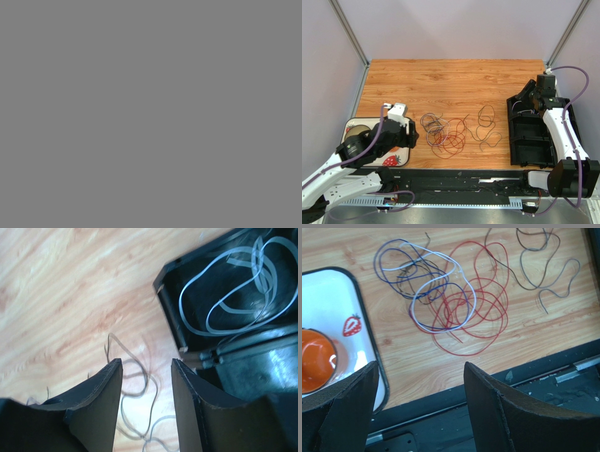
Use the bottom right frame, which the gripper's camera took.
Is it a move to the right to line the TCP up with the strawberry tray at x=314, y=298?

no

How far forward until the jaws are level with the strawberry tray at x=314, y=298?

about 0.200 meters

